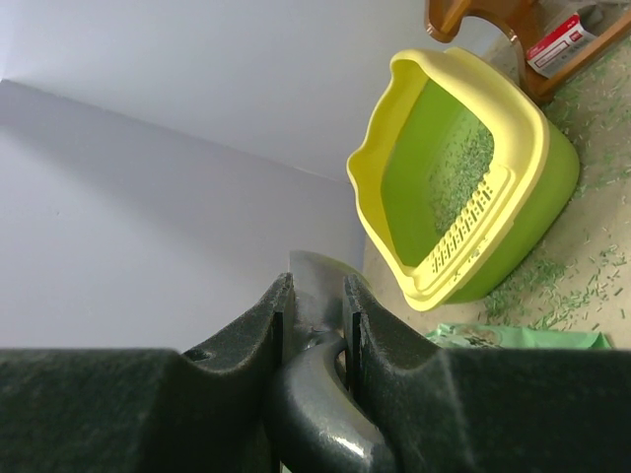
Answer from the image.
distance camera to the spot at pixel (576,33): 40.7 centimeters
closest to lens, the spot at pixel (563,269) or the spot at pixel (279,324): the spot at pixel (279,324)
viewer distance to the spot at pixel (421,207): 70.7 centimeters
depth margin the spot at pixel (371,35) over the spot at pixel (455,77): 24.3 centimeters
